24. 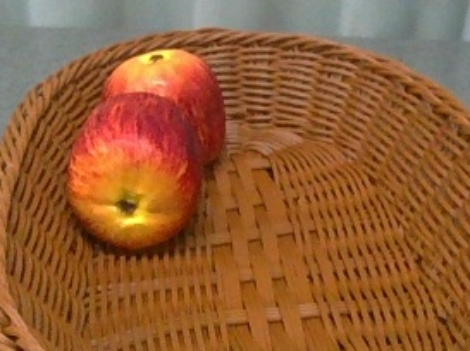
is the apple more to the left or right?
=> left
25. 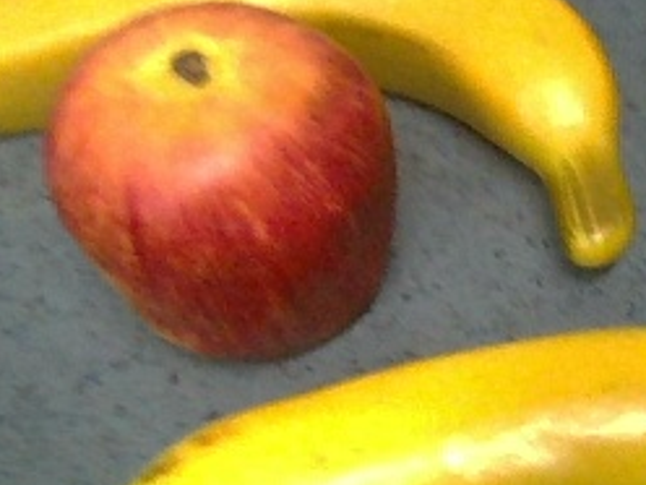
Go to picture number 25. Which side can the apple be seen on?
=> left
